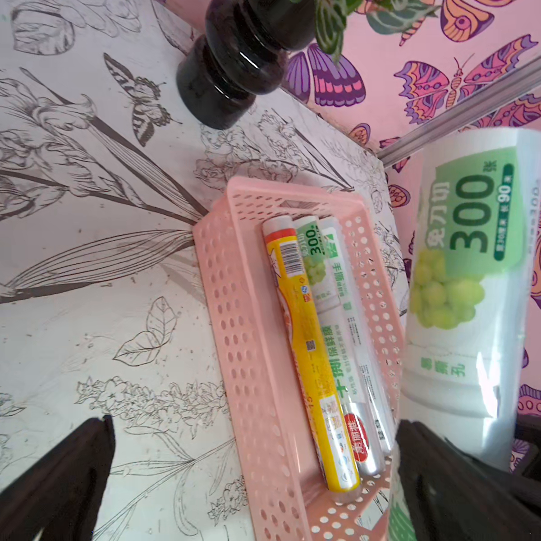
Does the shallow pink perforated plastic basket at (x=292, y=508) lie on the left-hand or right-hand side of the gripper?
I'm going with right.
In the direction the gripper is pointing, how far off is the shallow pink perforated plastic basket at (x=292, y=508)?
71 millimetres from the fingertips.
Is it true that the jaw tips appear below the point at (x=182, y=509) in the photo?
No.
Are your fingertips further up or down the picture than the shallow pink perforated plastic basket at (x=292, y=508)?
The fingertips are further up in the picture.
